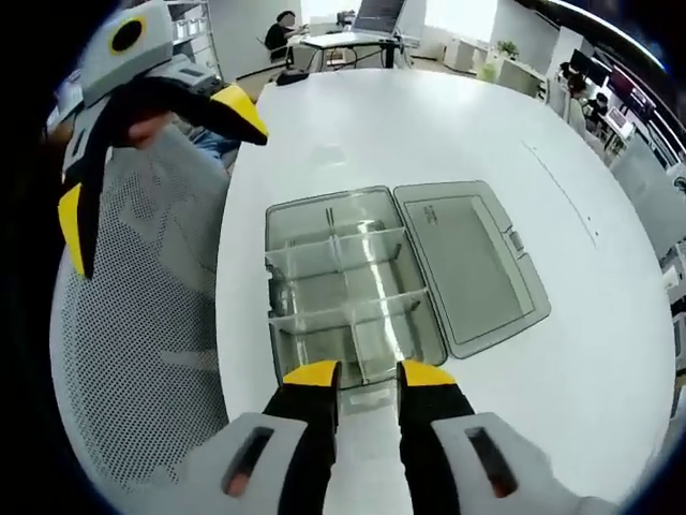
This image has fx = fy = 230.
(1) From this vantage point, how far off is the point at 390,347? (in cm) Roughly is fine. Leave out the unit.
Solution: 18
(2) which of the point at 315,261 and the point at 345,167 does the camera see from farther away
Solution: point at 345,167
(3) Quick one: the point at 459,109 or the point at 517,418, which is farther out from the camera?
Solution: point at 459,109
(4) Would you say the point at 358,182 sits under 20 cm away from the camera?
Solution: no
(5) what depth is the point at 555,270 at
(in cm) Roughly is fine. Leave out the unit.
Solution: 22
